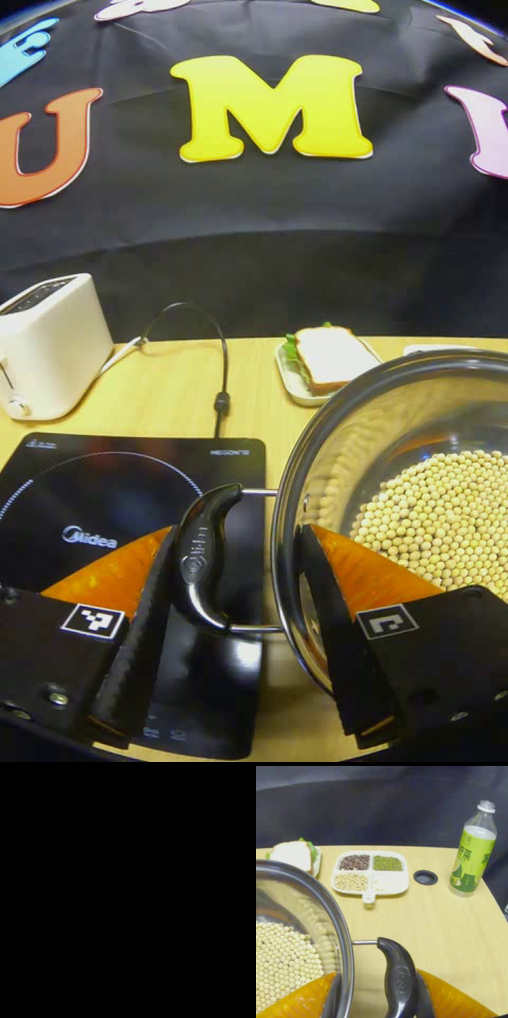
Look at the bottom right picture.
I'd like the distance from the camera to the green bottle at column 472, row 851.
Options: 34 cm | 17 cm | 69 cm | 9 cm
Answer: 34 cm
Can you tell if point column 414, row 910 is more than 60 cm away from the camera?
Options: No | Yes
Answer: No
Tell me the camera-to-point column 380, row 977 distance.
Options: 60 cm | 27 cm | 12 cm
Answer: 27 cm
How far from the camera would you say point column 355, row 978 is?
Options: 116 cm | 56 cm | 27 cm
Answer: 27 cm
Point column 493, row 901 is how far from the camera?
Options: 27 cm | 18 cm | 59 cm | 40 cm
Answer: 40 cm
